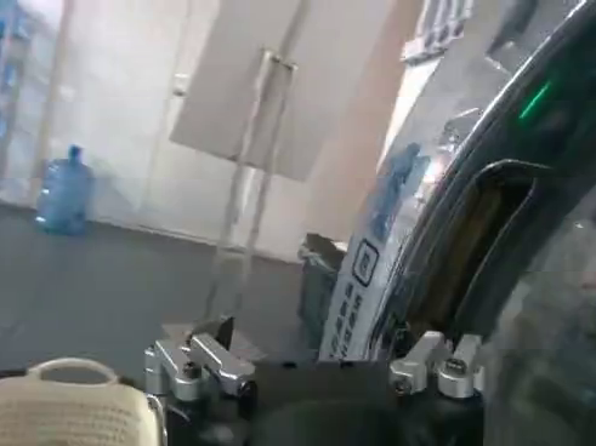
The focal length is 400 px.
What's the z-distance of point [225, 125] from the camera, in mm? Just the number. 1381
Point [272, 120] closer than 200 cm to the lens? Yes.
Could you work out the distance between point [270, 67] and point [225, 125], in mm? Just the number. 247
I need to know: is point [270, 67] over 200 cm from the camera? No.
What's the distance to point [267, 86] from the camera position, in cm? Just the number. 138.8
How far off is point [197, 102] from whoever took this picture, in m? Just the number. 1.304
